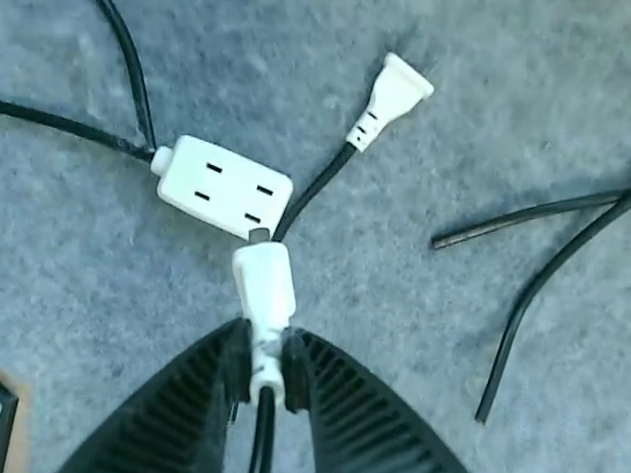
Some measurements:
Pick the nearer of the white two-prong plug @ (263, 291) and the white outlet block @ (225, 187). Answer: white two-prong plug
what depth is the surface at (328, 288) at
Use cm. Roughly is fine. Answer: 23
From this vantage point, how far off is the surface at (234, 170)? Use cm. Roughly is fine. Answer: 21
ok so the surface at (243, 380) and the surface at (482, 137), which one is further away from the camera in this shot Answer: surface at (482, 137)
Looking at this photo, what's the depth of the surface at (523, 54)? Use cm. Roughly is fine. Answer: 22
The surface at (506, 21) — depth? Use cm. Roughly is fine. Answer: 22
Depth of the surface at (72, 323) from the viewer? Use cm. Roughly is fine. Answer: 23
How far apart, point to point, are the white outlet block @ (225, 187) and the white two-prong plug @ (263, 291)? Use cm. Roughly is fine. Answer: 8
